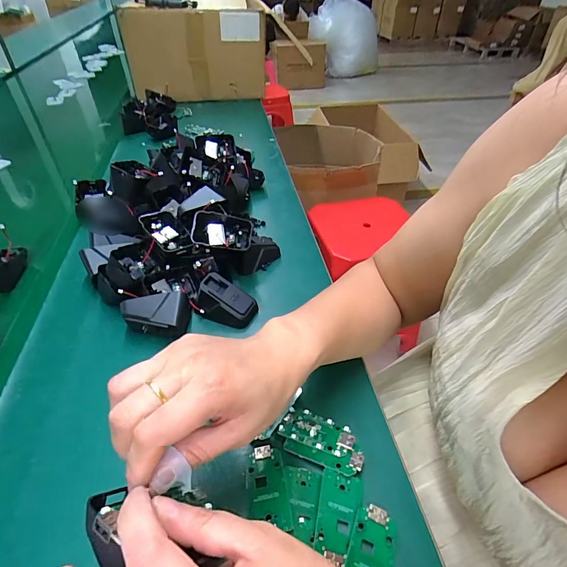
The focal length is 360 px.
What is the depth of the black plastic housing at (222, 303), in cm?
40.8
